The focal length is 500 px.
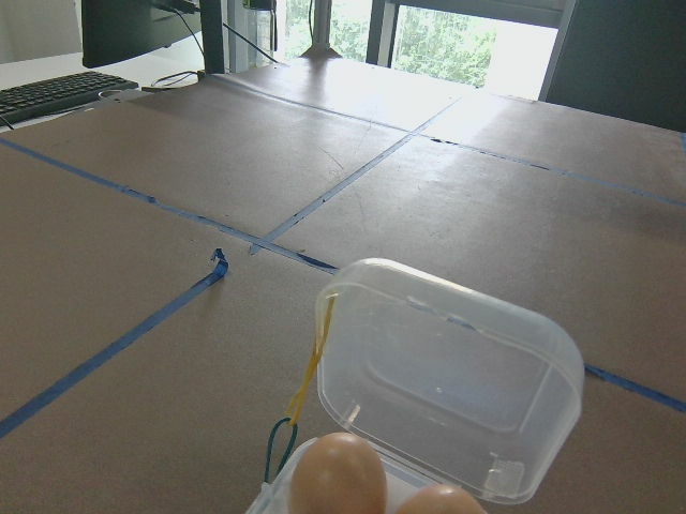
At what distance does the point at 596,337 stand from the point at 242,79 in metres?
0.786

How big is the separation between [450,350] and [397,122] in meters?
0.646

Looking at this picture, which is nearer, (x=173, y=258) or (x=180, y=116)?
(x=173, y=258)

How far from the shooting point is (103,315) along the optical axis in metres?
0.355

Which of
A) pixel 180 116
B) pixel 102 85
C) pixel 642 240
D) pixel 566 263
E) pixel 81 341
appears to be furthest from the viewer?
pixel 102 85

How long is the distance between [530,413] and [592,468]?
107 mm

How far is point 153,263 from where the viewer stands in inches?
16.29

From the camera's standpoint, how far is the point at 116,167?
563 millimetres

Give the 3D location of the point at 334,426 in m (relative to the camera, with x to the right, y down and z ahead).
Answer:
(-0.005, 0.098, 0.294)

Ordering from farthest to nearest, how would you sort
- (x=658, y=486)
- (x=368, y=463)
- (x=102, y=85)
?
(x=102, y=85) > (x=658, y=486) > (x=368, y=463)

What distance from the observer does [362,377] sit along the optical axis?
0.785ft

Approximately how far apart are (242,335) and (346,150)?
1.306ft

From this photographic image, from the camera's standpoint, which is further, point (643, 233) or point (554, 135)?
point (554, 135)

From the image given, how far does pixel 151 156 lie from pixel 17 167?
0.454 ft

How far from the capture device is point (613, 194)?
654mm

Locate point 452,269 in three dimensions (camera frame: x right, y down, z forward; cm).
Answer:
(10.0, 0.9, 45.7)

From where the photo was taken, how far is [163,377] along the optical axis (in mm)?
313

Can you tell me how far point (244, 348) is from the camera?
34.2cm

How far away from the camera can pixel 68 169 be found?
54.7cm

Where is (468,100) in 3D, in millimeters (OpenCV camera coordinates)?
(250, -320, 996)

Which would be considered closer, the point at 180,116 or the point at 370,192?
the point at 370,192

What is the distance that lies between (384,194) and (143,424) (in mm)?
378

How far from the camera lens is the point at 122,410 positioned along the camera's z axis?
0.289 metres
